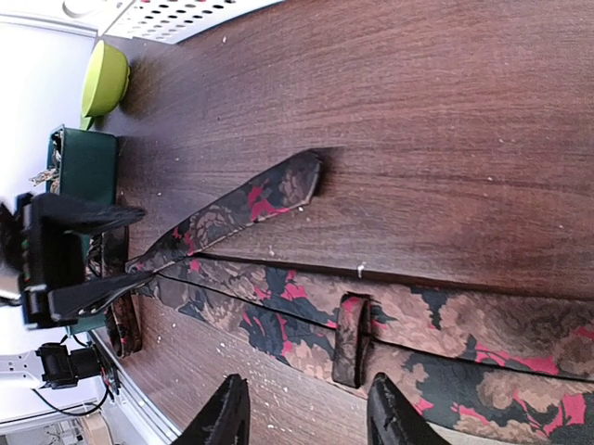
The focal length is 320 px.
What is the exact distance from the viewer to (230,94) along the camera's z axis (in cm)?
21.6

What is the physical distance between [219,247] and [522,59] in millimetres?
220

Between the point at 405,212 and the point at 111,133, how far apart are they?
0.44 m

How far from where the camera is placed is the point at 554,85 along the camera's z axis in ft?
0.30

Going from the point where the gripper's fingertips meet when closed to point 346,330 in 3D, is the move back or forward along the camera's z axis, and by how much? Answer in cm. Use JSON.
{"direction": "forward", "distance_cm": 4.9}

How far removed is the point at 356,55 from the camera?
15.0 cm

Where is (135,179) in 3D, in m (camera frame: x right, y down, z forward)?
(-0.194, -0.048, 0.333)

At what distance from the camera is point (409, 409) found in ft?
0.21

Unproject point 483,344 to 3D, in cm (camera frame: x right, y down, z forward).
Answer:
(7.8, 5.3, 11.2)

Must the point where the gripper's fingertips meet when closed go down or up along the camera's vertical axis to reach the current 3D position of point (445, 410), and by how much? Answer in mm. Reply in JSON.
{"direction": "down", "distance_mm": 31}

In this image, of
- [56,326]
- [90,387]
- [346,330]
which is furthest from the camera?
[90,387]

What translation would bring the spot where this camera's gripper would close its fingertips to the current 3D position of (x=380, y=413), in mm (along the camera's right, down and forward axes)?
(20, -1, -18)

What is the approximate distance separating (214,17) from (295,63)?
0.317ft

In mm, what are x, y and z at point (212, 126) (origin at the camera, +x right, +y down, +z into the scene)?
(-69, -73, 230)

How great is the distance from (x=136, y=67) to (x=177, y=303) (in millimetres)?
314

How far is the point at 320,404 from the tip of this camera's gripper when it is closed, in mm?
101

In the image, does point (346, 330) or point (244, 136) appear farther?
point (244, 136)

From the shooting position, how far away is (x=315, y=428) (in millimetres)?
176

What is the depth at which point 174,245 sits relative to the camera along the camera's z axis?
256 mm

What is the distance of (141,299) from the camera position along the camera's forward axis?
339mm

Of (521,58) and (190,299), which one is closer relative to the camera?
(521,58)

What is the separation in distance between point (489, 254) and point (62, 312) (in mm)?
244

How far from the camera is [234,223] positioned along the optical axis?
0.20 metres

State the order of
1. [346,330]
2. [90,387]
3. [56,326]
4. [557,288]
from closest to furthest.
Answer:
[557,288]
[346,330]
[56,326]
[90,387]

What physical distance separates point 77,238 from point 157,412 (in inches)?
11.33

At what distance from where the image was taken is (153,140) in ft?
0.99

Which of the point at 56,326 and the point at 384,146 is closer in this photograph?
the point at 384,146
